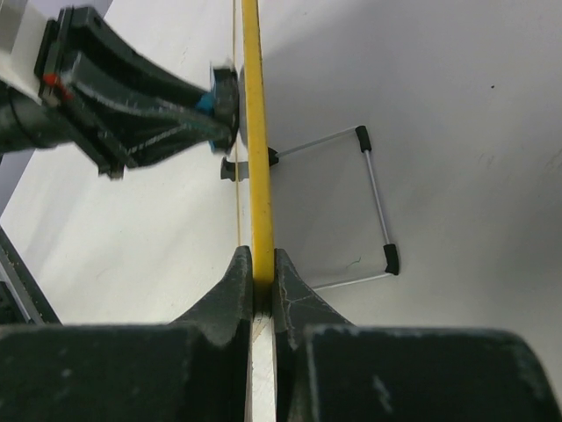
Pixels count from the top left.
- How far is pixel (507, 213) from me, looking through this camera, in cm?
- 30.1 centimetres
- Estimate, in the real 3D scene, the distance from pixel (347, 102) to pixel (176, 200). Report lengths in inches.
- 10.0 inches
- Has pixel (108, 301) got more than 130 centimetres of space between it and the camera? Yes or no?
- No
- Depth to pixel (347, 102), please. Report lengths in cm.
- 40.5 centimetres
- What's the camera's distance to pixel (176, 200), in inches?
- 19.8 inches
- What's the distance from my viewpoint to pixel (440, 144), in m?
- 0.342 metres
